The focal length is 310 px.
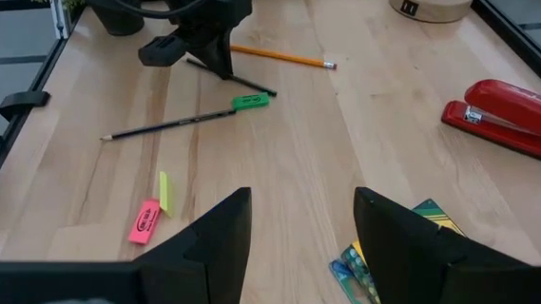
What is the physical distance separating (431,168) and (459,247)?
0.322 meters

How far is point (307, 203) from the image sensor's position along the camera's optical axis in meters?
0.330

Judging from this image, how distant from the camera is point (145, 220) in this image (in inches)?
12.47

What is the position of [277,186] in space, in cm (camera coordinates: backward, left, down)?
(-34.3, -0.7, 3.8)

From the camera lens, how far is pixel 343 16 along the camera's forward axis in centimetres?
54.5

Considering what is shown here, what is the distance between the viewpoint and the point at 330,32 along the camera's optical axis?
0.516 metres

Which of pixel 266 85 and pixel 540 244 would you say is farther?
pixel 266 85

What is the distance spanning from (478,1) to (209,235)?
67.0 centimetres

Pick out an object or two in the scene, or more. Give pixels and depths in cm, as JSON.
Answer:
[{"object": "red stapler", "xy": [517, 116], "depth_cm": 33.4}]

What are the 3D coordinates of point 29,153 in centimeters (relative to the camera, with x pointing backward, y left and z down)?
(-37.9, 29.7, 0.2)

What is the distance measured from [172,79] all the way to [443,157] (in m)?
0.380

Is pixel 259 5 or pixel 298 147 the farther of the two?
pixel 259 5

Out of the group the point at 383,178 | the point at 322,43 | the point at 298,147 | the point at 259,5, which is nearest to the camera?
the point at 383,178

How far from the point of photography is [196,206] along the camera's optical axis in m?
0.331

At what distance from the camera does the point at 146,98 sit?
1.421 ft

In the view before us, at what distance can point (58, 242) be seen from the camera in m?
0.312

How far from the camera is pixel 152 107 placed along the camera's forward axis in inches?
16.59

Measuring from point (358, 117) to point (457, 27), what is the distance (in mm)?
292
